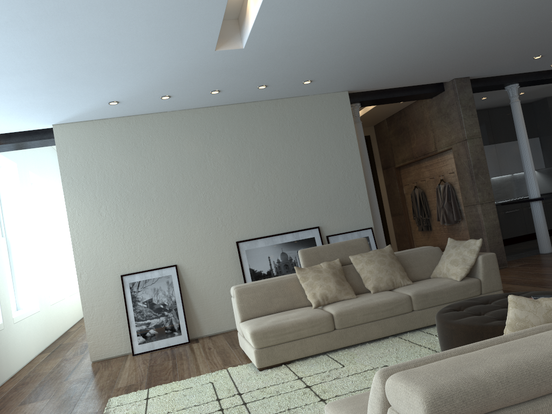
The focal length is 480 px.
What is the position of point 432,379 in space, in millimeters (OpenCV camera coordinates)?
(456, 501, 1391)

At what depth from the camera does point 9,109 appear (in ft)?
16.9

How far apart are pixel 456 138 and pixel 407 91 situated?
1.07 metres

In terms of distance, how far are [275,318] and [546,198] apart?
5437 millimetres

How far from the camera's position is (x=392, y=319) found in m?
4.44

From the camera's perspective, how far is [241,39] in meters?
4.67

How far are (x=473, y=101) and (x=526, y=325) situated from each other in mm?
6307

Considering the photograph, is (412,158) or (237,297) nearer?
(237,297)

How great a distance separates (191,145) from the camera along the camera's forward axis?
6.37m

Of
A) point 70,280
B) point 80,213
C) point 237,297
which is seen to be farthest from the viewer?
point 70,280

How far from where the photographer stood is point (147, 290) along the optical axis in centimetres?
603

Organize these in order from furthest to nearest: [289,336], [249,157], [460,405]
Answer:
[249,157]
[289,336]
[460,405]

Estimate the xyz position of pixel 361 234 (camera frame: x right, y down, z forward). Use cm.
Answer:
(121, 39, 678)

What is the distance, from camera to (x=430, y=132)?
8213 mm

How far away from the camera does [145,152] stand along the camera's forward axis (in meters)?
6.22

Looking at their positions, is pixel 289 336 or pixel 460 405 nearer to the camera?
pixel 460 405

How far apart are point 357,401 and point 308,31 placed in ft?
11.5

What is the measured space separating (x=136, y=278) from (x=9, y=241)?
2986mm

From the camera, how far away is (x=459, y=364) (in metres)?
1.47

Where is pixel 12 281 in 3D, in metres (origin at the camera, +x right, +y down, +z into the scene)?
(-4.18, 1.17, 7.58)

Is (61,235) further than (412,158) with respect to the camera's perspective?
Yes

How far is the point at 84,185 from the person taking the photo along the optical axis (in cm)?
602

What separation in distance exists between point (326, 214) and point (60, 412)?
4.03 metres
